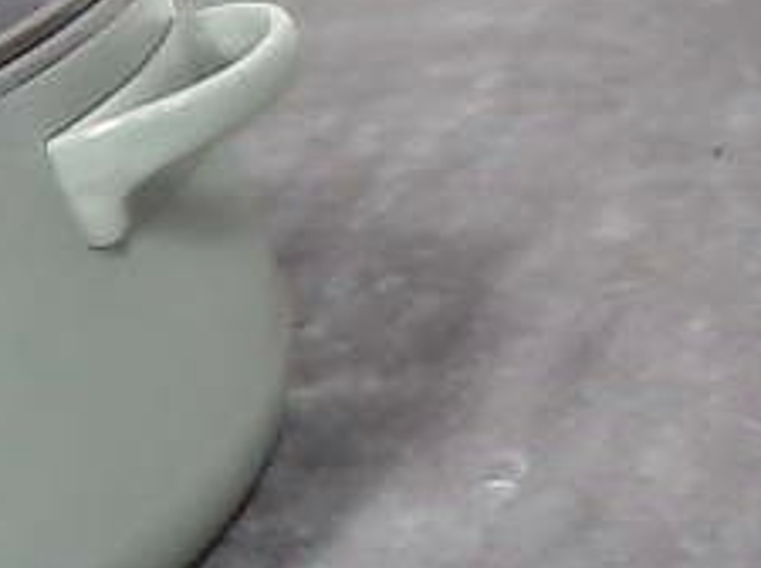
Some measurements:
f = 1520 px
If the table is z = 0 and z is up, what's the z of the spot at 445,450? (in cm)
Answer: approx. 0.0 centimeters
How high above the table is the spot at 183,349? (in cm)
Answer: approx. 6.5 centimeters
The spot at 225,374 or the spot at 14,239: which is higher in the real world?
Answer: the spot at 14,239
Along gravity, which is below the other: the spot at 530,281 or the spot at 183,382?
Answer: the spot at 530,281
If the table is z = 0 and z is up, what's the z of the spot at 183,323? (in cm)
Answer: approx. 7.0 centimeters
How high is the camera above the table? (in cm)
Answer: approx. 21.9 centimeters
